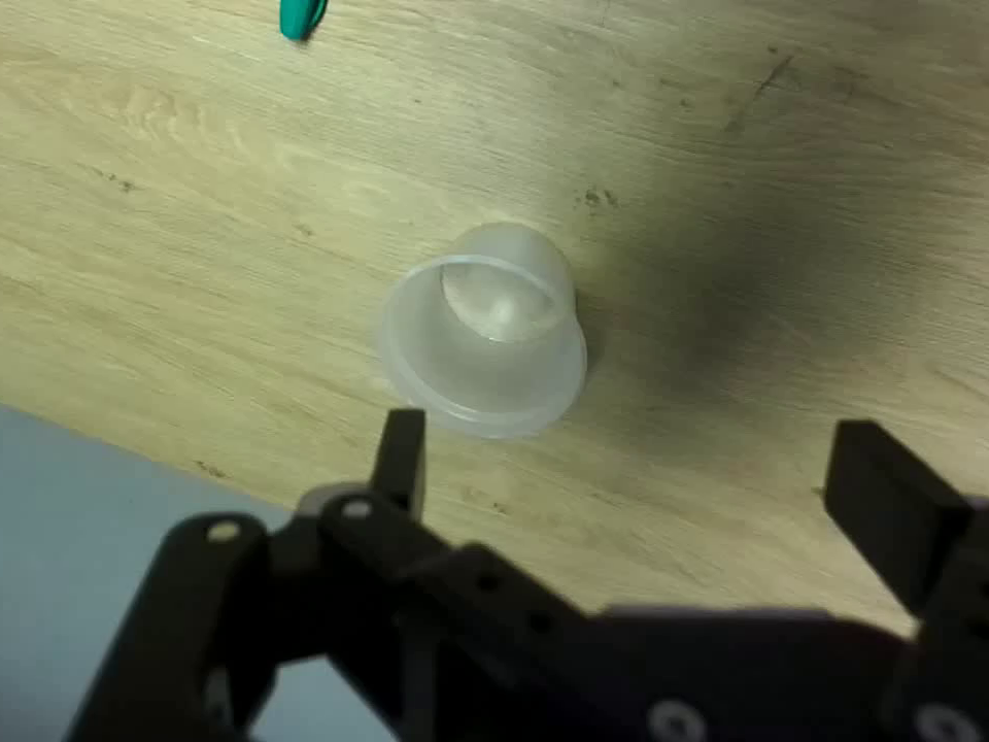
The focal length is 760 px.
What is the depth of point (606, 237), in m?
0.42
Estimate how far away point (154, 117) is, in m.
0.45
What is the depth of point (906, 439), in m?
0.45
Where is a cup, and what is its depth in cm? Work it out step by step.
Position in the image: (484, 361)
Endpoints: (406, 399), (573, 283)
Apparent size = sqrt((573 - 406)**2 + (399 - 283)**2) = 203 px
True size ~ 11.7 cm
Distance = focal length * true size / apparent size = 760 * 11.7 / 203 = 43.8 cm
